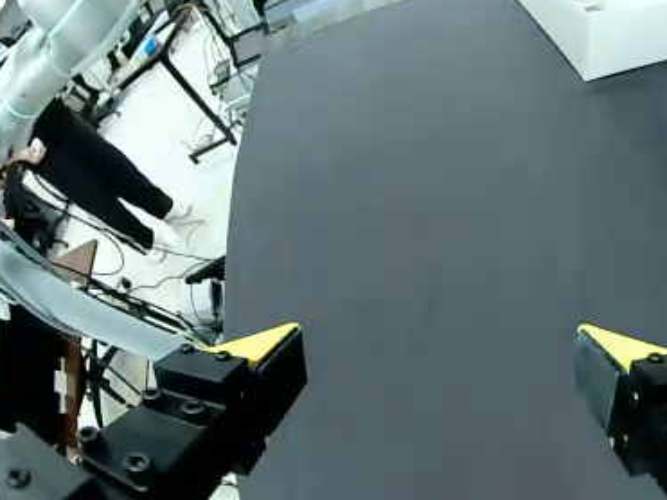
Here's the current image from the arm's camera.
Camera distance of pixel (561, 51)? That's 510 millimetres.
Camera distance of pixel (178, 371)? That's 85 millimetres.
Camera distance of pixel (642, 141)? That's 387 millimetres.
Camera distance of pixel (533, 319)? That's 388 millimetres.
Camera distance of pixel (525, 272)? That's 413 millimetres.
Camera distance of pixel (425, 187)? That's 530 millimetres.
